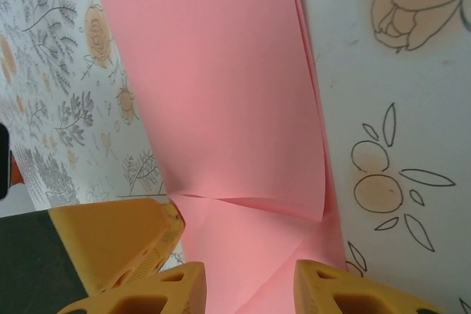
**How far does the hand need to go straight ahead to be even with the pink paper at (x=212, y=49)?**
4.2 cm.

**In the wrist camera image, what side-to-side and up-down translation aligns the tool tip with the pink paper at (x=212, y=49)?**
Left by 1.3 cm / up by 6.2 cm.

